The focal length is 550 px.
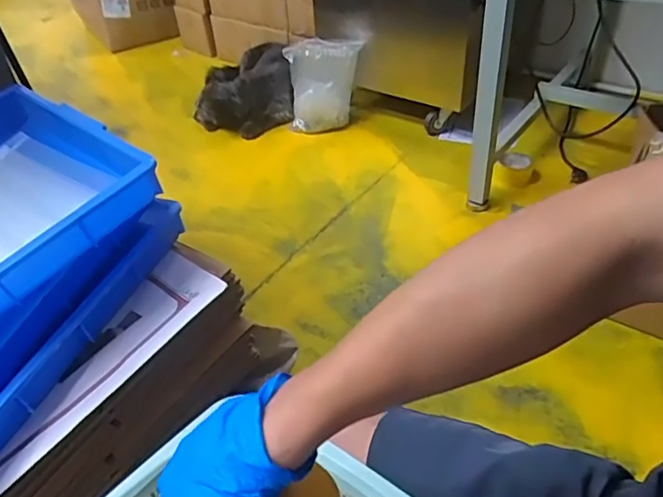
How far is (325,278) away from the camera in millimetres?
1117

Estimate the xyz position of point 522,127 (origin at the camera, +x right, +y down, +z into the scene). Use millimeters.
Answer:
(459, -291, 1331)

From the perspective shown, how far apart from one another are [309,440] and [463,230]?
982 mm

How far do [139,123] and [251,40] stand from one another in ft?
1.587

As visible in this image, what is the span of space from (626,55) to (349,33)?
701 millimetres

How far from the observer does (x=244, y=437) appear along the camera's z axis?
29.6 cm

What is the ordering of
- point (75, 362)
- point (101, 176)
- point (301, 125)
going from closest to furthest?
point (75, 362) → point (101, 176) → point (301, 125)

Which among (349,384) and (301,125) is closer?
(349,384)

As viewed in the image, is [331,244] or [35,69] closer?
[331,244]

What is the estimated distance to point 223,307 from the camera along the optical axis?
0.621 meters

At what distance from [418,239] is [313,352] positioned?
349 millimetres

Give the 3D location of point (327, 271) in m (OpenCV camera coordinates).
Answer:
(-0.008, 0.048, 1.133)

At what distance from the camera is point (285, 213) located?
1342 millimetres

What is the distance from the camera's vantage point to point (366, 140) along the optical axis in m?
1.504

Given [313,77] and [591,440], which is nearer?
[591,440]

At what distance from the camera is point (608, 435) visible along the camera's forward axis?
33.16 inches

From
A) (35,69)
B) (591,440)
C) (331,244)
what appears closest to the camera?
(591,440)

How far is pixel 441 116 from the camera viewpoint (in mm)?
1461

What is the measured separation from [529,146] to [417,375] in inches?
48.23

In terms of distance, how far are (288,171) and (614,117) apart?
792mm

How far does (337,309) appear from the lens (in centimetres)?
105.8

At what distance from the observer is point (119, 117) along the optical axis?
5.862 feet

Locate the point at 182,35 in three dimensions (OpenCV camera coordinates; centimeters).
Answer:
(-56.2, -80.0, 208.2)
